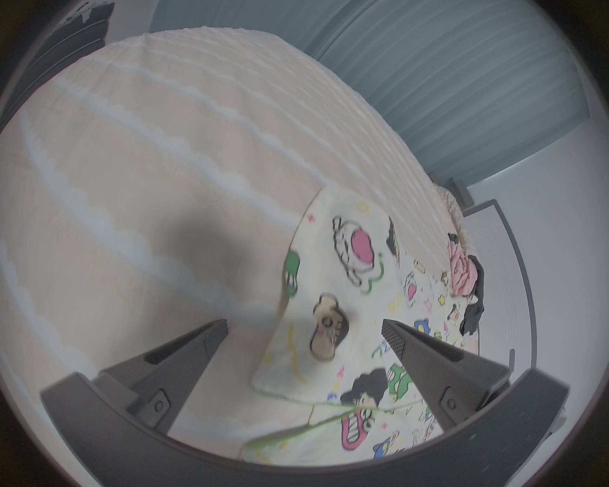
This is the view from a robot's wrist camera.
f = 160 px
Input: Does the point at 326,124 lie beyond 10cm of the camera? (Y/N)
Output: Y
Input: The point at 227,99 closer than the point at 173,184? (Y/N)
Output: N
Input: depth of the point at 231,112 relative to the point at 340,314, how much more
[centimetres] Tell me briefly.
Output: Around 2.6cm, I think.
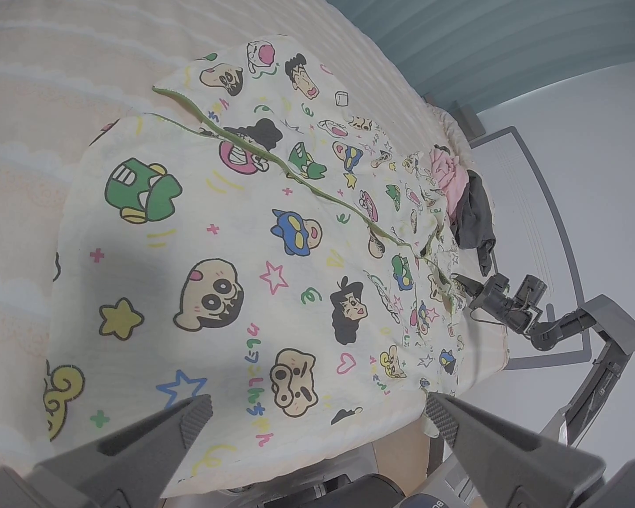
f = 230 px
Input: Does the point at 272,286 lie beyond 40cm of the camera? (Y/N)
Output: N
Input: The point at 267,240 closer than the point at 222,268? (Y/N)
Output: N
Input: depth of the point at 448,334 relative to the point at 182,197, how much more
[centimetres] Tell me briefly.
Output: Around 21.3cm, I think.
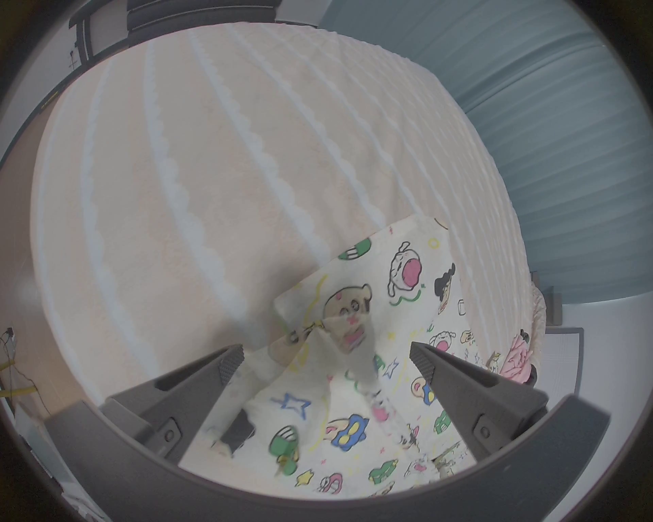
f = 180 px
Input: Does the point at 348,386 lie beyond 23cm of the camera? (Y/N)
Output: N
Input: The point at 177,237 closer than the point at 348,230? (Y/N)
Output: Y
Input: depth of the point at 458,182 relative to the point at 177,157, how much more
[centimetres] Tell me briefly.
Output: Around 19.7cm, I think.
